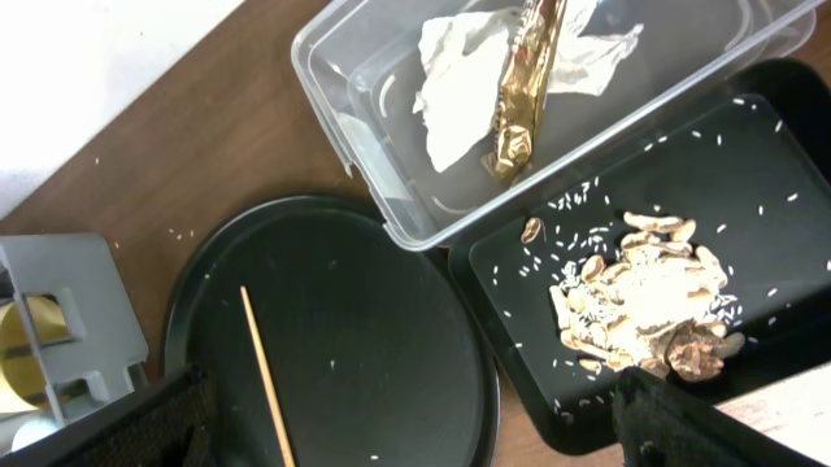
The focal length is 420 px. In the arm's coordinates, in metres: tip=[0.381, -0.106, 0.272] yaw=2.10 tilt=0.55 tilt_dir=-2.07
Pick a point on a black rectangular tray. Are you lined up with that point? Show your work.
Black rectangular tray: pixel (740, 156)
Spot straight below the gripper: (511, 285)
Gap right in the image ≈ 0.167 m
Gap up in the image ≈ 0.101 m
Image right, in the arm's axes = (cos(yaw), sin(yaw)) = (cos(2.10), sin(2.10)) = (-0.505, 0.863)
Image up, in the arm's axes = (-sin(yaw), cos(yaw)) = (-0.863, -0.505)
Move = gap right × image right + gap up × image up = 0.167 × (-0.505, 0.863) + 0.101 × (-0.863, -0.505) = (-0.171, 0.093) m
New position = tip + move = (0.381, -0.106) + (-0.171, 0.093) = (0.210, -0.013) m
Distance to move = √((-0.171)² + 0.093²) = 0.195 m
Lined up (within 0.02 m)? 0.195 ≥ 0.02, so no
